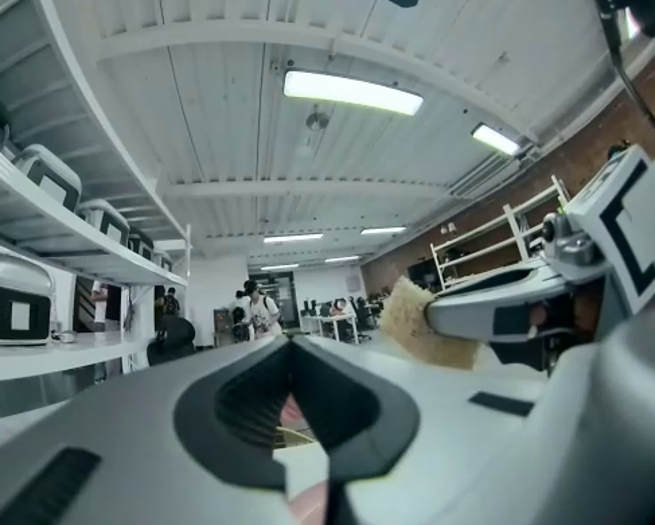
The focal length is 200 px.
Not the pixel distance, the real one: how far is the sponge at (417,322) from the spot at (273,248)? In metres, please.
5.55 metres
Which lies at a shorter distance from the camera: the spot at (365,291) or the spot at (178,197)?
The spot at (178,197)
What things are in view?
A gripper, a second robot arm holding a tan block, white shelves with devices on them, people, desks and ceiling lights are in view.
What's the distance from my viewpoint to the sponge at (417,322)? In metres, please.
0.17 metres
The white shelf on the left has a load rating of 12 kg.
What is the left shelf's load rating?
12 kg
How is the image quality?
The image is a bit soft and strongly curved by a wide-angle lens, with bright ceiling lights.
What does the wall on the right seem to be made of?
It seems to be made of brown brick.
